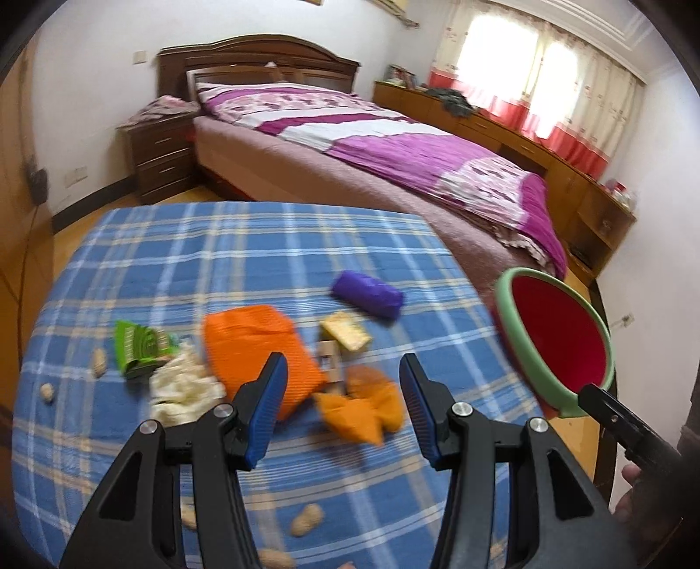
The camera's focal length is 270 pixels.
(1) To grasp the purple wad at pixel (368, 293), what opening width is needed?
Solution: Around 3.3 centimetres.
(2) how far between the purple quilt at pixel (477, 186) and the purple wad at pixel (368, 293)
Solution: Around 68.9 centimetres.
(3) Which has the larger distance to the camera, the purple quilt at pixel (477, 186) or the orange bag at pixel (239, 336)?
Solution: The purple quilt.
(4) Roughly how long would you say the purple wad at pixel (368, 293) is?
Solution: Around 7.1 centimetres.
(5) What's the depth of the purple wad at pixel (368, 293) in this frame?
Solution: Around 26.9 centimetres.
